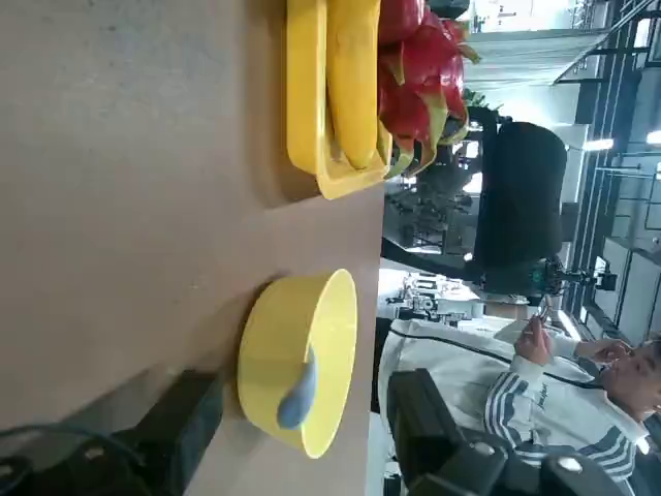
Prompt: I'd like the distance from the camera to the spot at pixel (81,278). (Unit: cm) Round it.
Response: Depth: 13 cm.

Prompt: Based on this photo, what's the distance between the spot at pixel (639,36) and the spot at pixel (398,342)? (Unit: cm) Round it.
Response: It's about 633 cm.

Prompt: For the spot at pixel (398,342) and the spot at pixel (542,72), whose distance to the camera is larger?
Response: The spot at pixel (542,72), by depth.

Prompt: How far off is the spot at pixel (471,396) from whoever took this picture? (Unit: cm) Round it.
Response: Somewhere near 112 cm.

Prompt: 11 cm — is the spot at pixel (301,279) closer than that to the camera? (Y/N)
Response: N

